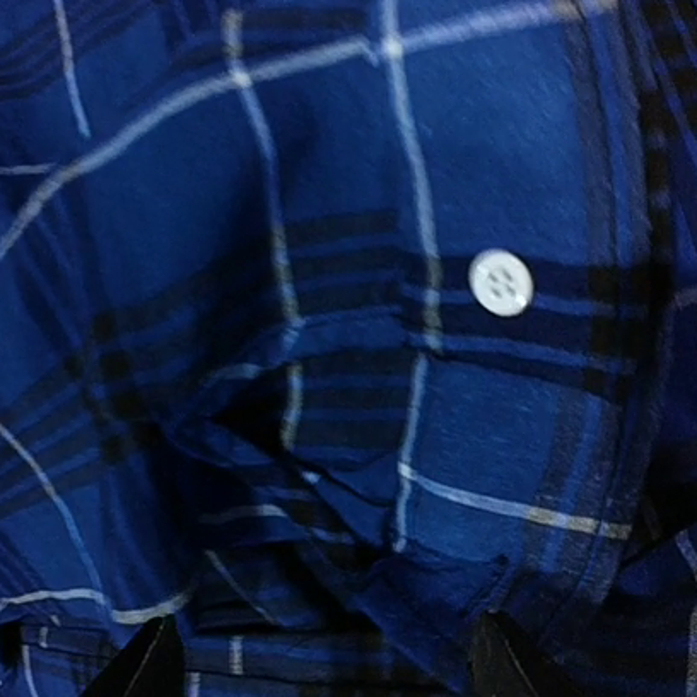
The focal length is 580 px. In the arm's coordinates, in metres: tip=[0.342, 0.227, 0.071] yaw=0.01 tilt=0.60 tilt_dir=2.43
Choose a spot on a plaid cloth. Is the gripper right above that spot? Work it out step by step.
Plaid cloth: pixel (156, 356)
Spot straight below the gripper: (415, 551)
Offset right in the picture ≈ -0.046 m
Offset up in the picture ≈ 0.050 m
Picture right, in the arm's axes = (cos(yaw), sin(yaw)) = (cos(0.01), sin(0.01)) = (1.000, 0.010)
Picture up, in the arm's axes = (-sin(yaw), cos(yaw)) = (-0.010, 1.000)
Move = offset right · picture right + offset up · picture up = -0.046 · (1.000, 0.010) + 0.050 · (-0.010, 1.000) = (-0.046, 0.050) m
Target = tip + move = (0.342, 0.227) + (-0.046, 0.050) = (0.296, 0.277) m
Length of the move = √((-0.046)² + 0.050²) = 0.068 m
Lined up (within 0.02 m)? 0.068 ≥ 0.02, so no
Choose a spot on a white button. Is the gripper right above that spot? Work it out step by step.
White button: pixel (501, 281)
Spot straight below the gripper: (415, 551)
Offset right in the picture ≈ 0.023 m
Offset up in the picture ≈ 0.065 m
Picture right, in the arm's axes = (cos(yaw), sin(yaw)) = (cos(0.01), sin(0.01)) = (1.000, 0.010)
Picture up, in the arm's axes = (-sin(yaw), cos(yaw)) = (-0.010, 1.000)
Move = offset right · picture right + offset up · picture up = 0.023 · (1.000, 0.010) + 0.065 · (-0.010, 1.000) = (0.022, 0.065) m
Target = tip + move = (0.342, 0.227) + (0.022, 0.065) = (0.364, 0.292) m
Length of the move = √(0.022² + 0.065²) = 0.069 m
Lined up (within 0.02 m)? 0.069 ≥ 0.02, so no
